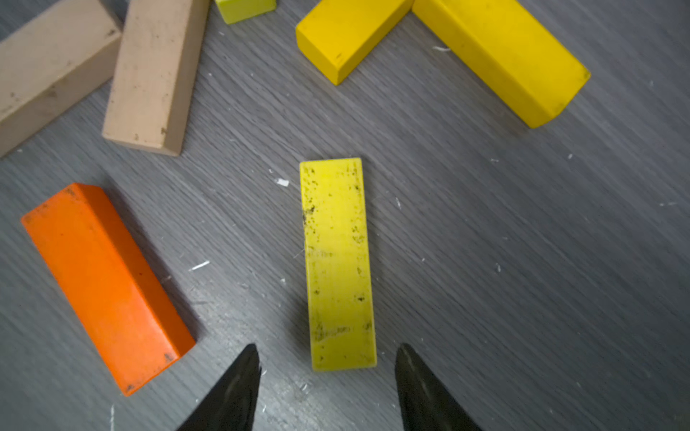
How far are pixel (176,216) and pixel (424,202) from each other in centimeters? Format: JSON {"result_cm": 12.8}
How far away from the viewer does pixel (250,79) sit in centimeters? Format: JSON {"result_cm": 12.9}
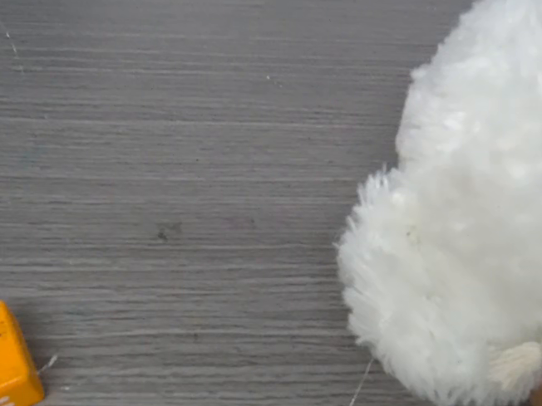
How far are pixel (144,123) and pixel (51,256) from each other in centimeters? Format: JSON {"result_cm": 7.3}
How far away from the viewer does pixel (436,138) sit in centimeters? Format: JSON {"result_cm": 14.4}
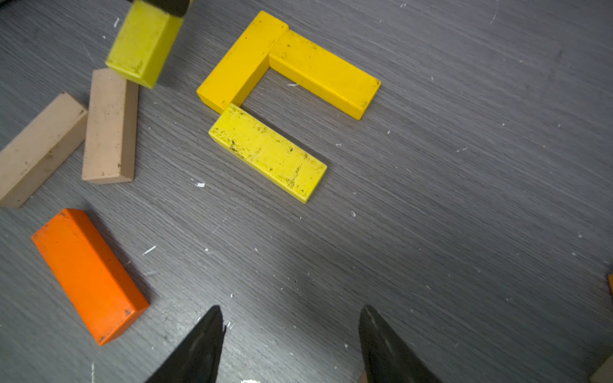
How far are pixel (252,110) and pixel (123,118) from each other in centimeters? Format: JSON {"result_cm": 9.9}
How far away from the viewer does pixel (355,176) sit in centimeters? Format: JSON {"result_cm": 16.7}
